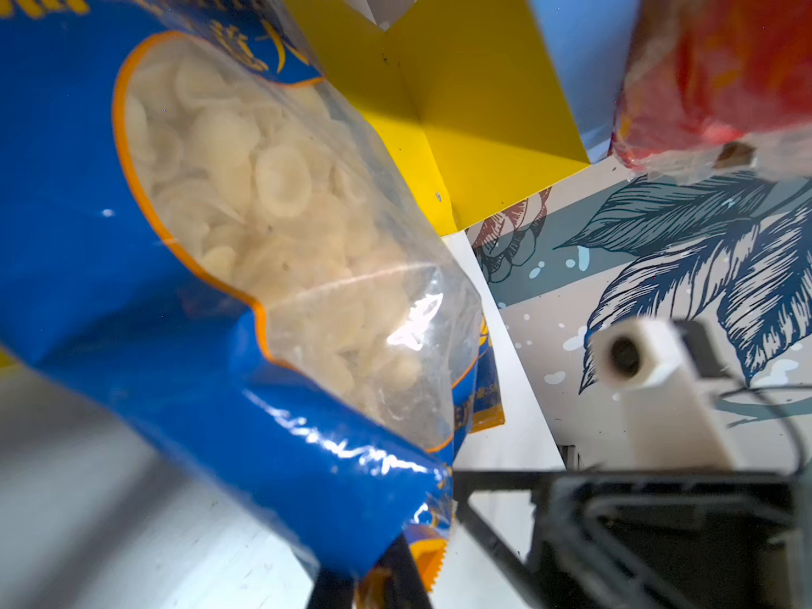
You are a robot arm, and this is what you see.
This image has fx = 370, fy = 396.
hmm, the orecchiette bag at 133,186... left of my hand or right?
Answer:
Left
Do the fingers need to come up or go down in the wrist cam's view to aim at the orecchiette bag at 133,186?
Answer:
Up
How far forward is the orecchiette bag at 133,186, measured from the fingertips along where the gripper points? Round it.
Answer:
Approximately 1 cm
